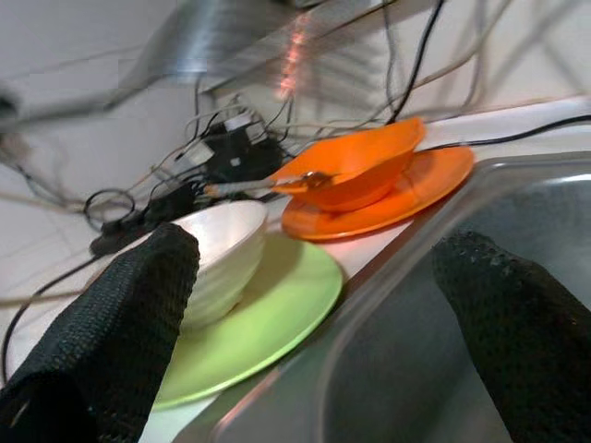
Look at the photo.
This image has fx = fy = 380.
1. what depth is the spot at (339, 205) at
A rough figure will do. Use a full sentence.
The estimated depth of the spot at (339, 205) from the camera is 0.40 meters.
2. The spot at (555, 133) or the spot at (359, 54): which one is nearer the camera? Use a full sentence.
From the camera's viewpoint, the closer of the spot at (555, 133) and the spot at (359, 54) is the spot at (555, 133).
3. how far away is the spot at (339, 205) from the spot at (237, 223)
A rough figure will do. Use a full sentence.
The 3D distance between the spot at (237, 223) and the spot at (339, 205) comes to 0.12 meters.
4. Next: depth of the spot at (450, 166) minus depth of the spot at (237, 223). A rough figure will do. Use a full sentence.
Behind the spot at (237, 223), at a greater camera distance, sits the spot at (450, 166), by 0.06 meters.
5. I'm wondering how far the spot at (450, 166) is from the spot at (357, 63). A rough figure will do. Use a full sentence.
The spot at (357, 63) and the spot at (450, 166) sit about 0.25 meters from each other.
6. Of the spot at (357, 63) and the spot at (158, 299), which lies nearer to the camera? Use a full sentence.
Comparing the spot at (357, 63) with the spot at (158, 299), the nearer to the camera is the spot at (158, 299).
